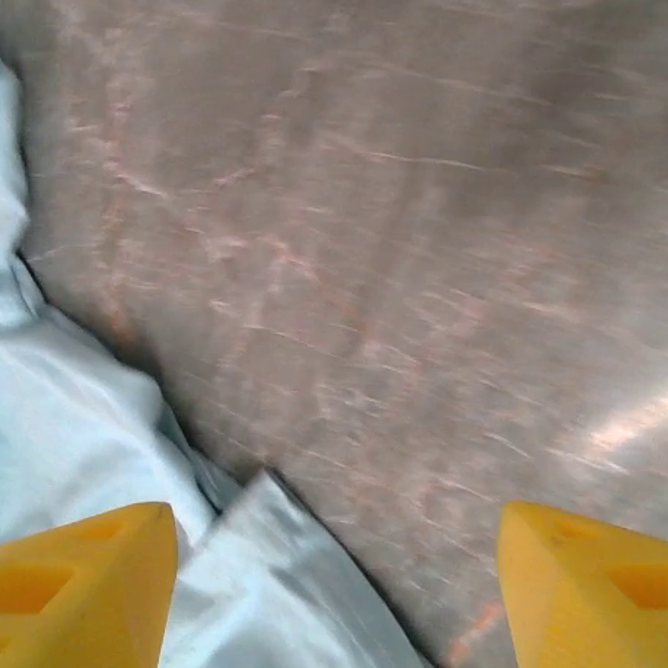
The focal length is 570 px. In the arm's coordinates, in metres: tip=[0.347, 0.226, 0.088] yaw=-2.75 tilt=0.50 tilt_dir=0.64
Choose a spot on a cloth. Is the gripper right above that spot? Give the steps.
Cloth: at (5, 428)
Where the gripper would land: (463, 320)
Offset right in the image ≈ -0.185 m
Offset up in the image ≈ -0.096 m
Image right, in the arm's axes = (cos(yaw), sin(yaw)) = (cos(-2.75), sin(-2.75)) = (-0.924, -0.382)
Image up, in the arm's axes = (-sin(yaw), cos(yaw)) = (0.382, -0.924)
Move = offset right × image right + offset up × image up = -0.185 × (-0.924, -0.382) + (-0.096) × (0.382, -0.924) = (0.134, 0.159) m
Goal = tip + move = (0.347, 0.226) + (0.134, 0.159) = (0.481, 0.385) m
Length of the move = √(0.134² + 0.159²) = 0.208 m
Lined up (within 0.02 m)? 0.208 ≥ 0.02, so no
